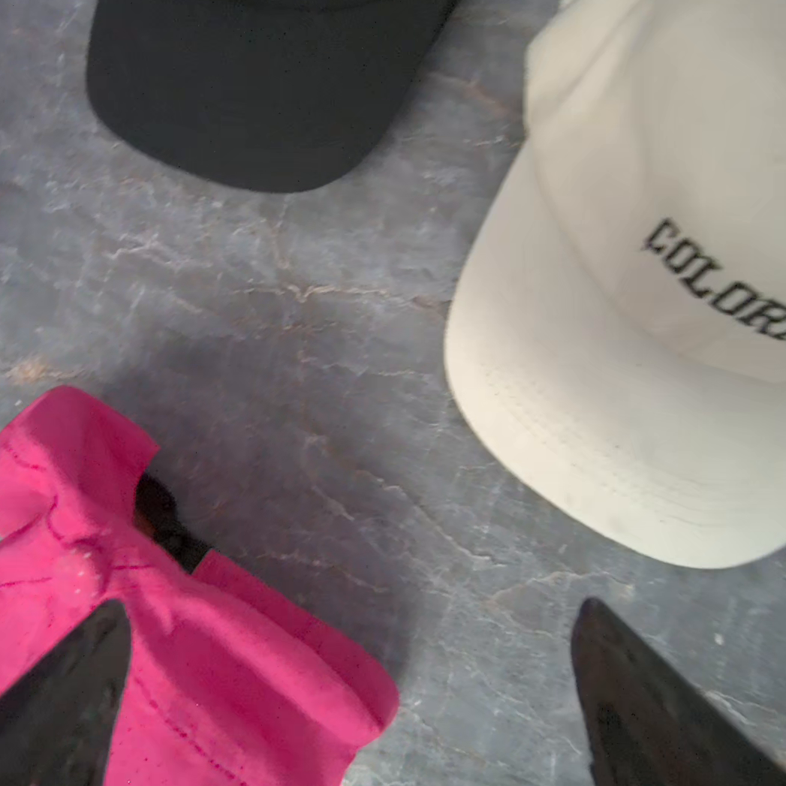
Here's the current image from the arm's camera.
To get the brim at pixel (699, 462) out of the picture by the shortest sideways route, do I slide it right or left? Right
To widen the gap between the brim and the black cap at pixel (269, 22) by moving only the black cap at pixel (269, 22), should it be shoved left or right in the image? Left
To push the black cap at pixel (269, 22) aside, should the gripper travel along the right or left part of the frame? Left
Which of the brim or the black cap at pixel (269, 22) would a wiper moving downward from the image's top border reach sooner? The black cap
In a y-up frame laid over the photo, is the y component of the offset vector from the brim toward the black cap at pixel (269, 22) positive or negative? Positive
